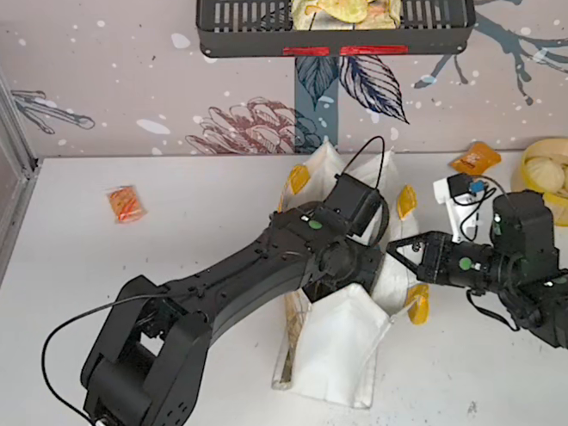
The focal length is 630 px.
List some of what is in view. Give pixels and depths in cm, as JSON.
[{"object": "orange snack packet", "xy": [126, 205], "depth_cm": 113.7}]
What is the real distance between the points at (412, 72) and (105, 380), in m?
0.823
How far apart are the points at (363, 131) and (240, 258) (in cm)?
67.4
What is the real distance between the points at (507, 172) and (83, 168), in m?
0.836
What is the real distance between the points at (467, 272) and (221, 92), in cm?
61.5
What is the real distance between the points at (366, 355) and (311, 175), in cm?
27.4
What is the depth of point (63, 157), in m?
1.269
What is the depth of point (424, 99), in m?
1.206
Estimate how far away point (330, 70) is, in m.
1.158
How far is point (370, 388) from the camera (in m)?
0.921
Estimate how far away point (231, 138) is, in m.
1.249
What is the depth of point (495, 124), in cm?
123.5
